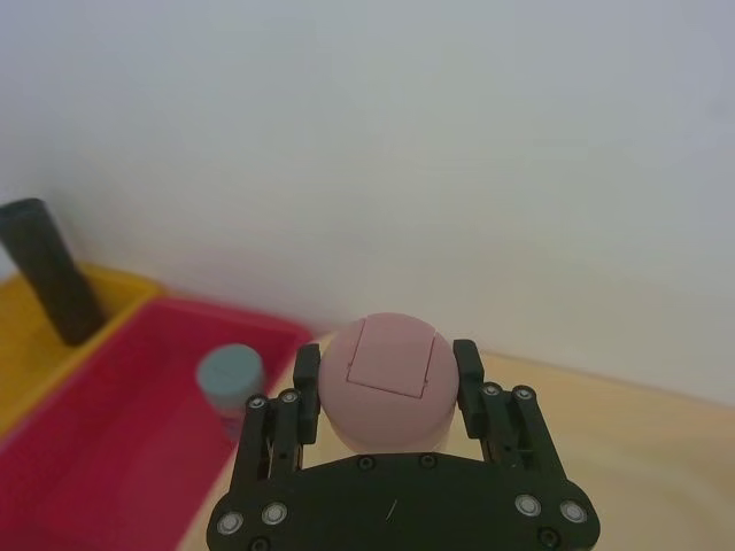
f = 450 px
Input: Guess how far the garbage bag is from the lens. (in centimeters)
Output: no garbage bag visible
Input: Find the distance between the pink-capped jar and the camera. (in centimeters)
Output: 15.4 centimeters
